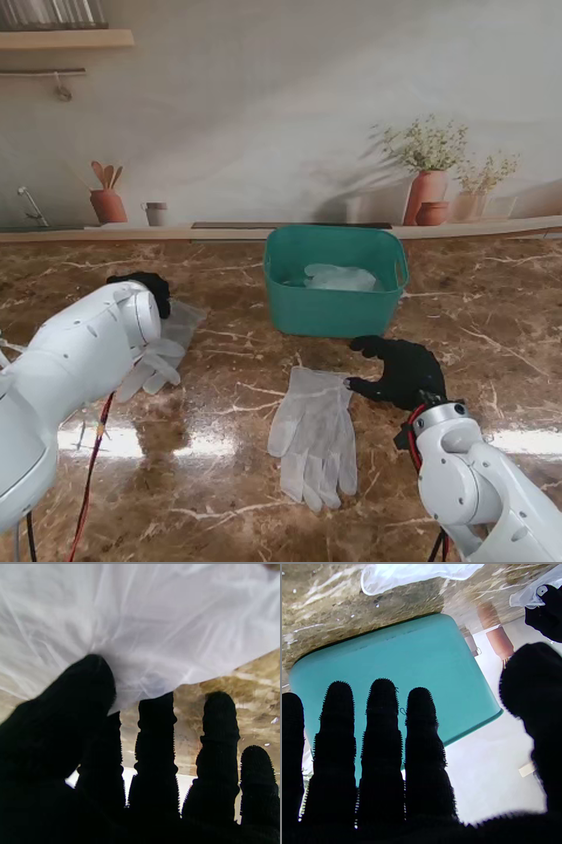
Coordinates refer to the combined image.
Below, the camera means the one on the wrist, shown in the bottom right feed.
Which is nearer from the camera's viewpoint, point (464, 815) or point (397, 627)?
point (397, 627)

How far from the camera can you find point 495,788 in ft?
2.26

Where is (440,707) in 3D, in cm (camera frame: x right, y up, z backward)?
(1.9, -0.4, -24.8)

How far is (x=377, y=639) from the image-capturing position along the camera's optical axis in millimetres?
230

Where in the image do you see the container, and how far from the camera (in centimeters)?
[449, 653], 27.1 centimeters

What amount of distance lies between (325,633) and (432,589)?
0.11m

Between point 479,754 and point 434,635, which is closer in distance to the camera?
point 434,635

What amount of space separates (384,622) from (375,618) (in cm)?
2.3

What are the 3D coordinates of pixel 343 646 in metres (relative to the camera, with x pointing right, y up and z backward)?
(-0.083, 0.062, -0.214)

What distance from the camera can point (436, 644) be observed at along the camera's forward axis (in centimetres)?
26.5

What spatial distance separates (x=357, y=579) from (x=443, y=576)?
85mm

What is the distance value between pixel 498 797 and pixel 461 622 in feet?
1.74

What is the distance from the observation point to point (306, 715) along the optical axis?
0.667 ft

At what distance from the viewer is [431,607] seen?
256 millimetres

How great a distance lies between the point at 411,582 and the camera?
17.1 cm

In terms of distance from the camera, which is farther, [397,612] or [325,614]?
[397,612]

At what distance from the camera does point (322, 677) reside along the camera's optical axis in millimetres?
203

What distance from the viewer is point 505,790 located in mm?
698
